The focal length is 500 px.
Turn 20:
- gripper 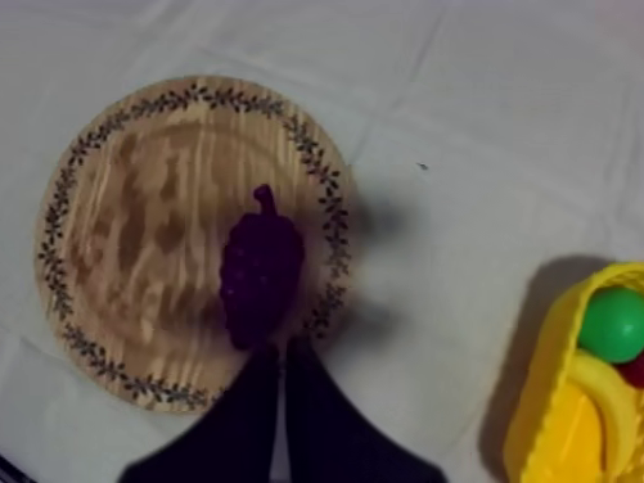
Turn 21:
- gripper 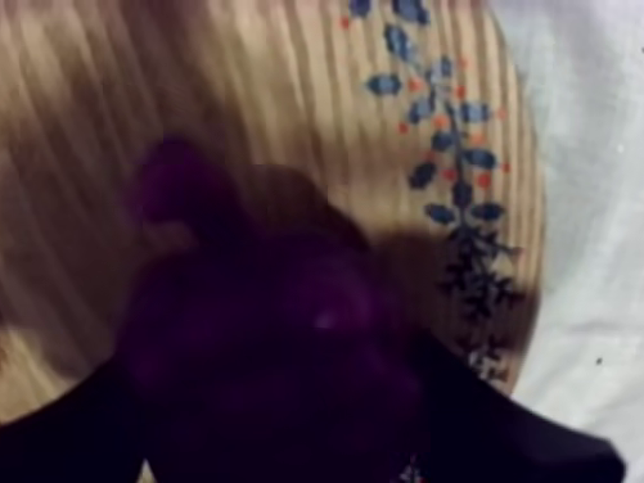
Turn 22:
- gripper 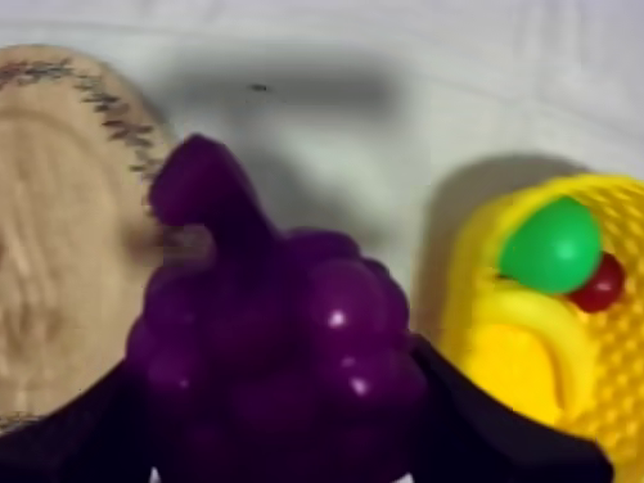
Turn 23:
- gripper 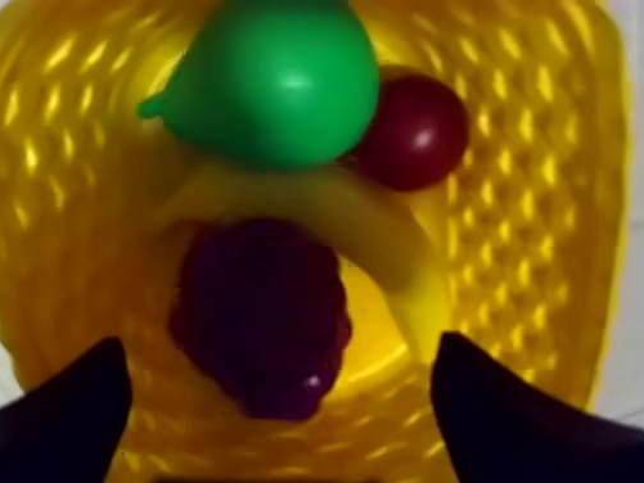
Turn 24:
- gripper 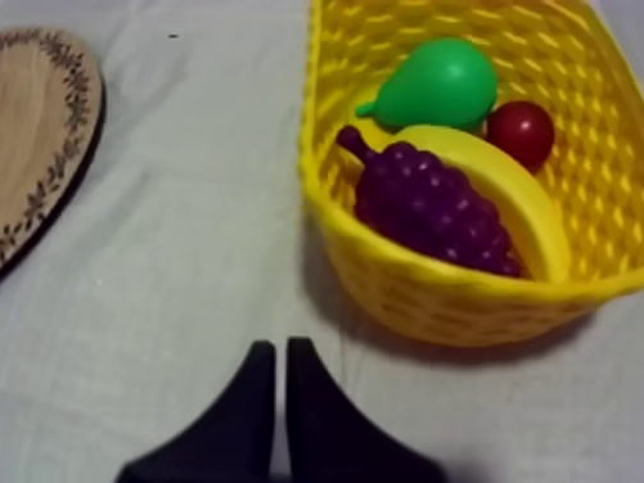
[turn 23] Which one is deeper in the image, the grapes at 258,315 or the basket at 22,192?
The grapes, by depth.
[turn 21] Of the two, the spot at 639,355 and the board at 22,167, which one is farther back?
The spot at 639,355 is further away.
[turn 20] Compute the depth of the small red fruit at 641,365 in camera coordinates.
367 mm from the camera.
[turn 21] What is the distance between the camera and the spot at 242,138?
The camera is 110 mm from the spot at 242,138.
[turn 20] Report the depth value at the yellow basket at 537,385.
About 345 mm.
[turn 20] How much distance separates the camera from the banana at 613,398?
About 368 mm from the camera.
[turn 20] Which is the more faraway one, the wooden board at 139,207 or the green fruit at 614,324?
Looks like the wooden board.
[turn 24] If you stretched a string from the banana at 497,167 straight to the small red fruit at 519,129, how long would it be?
They're about 35 mm apart.
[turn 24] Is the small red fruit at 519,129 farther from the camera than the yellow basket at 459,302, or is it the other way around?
The small red fruit, it's more distant.
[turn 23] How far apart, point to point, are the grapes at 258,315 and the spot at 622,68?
I get 141 mm.
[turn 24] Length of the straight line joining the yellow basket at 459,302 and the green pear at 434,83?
Roughly 158 mm.
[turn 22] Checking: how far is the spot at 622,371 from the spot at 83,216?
Approximately 407 mm.
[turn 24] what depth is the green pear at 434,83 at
That's 282 mm.
